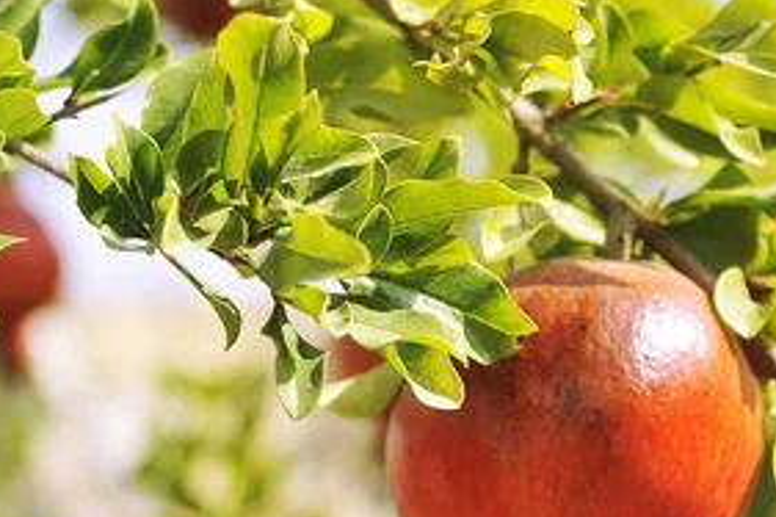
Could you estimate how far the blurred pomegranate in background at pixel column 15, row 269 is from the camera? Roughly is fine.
roughly 93 cm
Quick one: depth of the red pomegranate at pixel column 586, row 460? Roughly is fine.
roughly 58 cm
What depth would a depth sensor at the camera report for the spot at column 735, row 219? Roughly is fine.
roughly 66 cm
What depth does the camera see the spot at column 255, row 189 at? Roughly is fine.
roughly 56 cm
